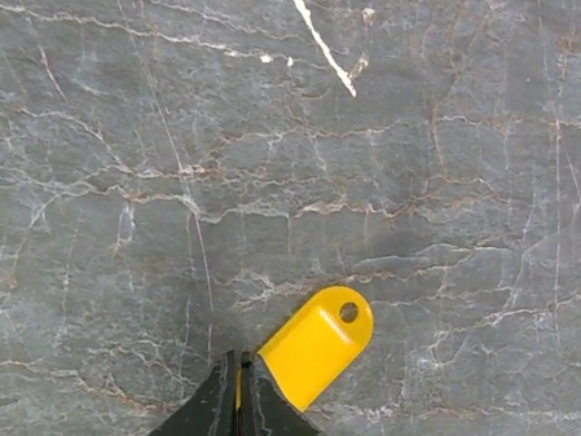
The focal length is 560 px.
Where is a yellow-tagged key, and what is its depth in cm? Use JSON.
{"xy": [309, 351], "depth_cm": 15.6}
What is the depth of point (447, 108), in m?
0.169
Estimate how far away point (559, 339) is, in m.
0.191
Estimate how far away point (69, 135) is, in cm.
13.8
